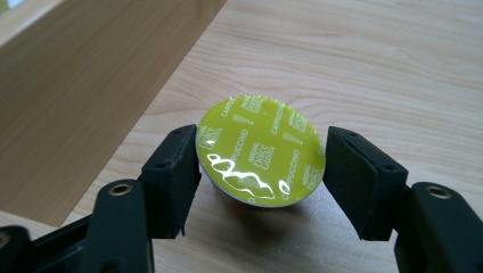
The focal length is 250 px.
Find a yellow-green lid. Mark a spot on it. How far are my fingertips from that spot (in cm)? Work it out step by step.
Where the fingertips would meet: pixel (260, 150), depth ≈ 11.2 cm
Yellow-green lid: pixel (260, 150), depth ≈ 8.2 cm
Forward = object depth − fingertip depth = 8.2 − 11.2 = -3.0 cm
Right of the fingertips ≈ -0.3 cm
Down from the fingertips ≈ -0.2 cm
Total distance = √(forward² + right² + down²) = √((-3.0)² + (-0.3)² + (-0.2)²) = 3.0 cm
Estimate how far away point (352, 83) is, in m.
0.163
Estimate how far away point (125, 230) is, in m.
0.051
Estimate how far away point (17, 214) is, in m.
0.096
